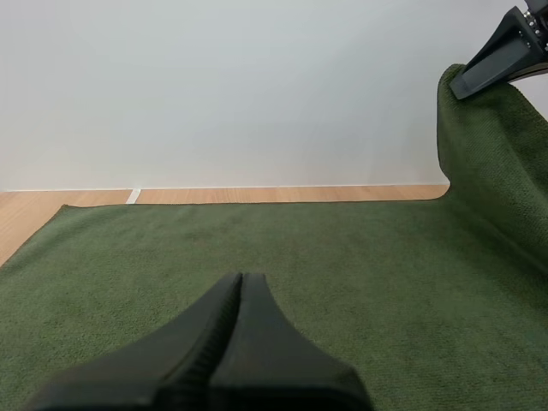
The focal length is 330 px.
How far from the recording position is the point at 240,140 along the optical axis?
18.09 inches

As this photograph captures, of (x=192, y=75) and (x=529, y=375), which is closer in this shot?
(x=529, y=375)

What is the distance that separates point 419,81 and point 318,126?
0.477 ft

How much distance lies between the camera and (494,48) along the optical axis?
27.8 cm

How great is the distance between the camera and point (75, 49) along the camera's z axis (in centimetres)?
38.5

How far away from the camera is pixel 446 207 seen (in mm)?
438

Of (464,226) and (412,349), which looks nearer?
(412,349)

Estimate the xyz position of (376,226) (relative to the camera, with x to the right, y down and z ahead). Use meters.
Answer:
(0.119, 0.028, 0.408)

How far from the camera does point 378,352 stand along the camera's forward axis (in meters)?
0.26

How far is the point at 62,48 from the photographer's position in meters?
0.38

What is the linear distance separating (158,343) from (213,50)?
1.301 ft

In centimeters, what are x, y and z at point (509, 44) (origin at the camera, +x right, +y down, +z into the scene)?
(18.6, -12.8, 26.6)

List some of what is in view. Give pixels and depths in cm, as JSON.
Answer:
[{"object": "cloth", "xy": [342, 266], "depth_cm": 34.1}]

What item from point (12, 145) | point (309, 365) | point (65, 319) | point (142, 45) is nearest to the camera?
point (309, 365)

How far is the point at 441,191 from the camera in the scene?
499 millimetres

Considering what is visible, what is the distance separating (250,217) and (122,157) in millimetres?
203

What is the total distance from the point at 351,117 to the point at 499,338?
30.6 cm

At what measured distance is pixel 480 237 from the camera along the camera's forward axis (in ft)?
1.24
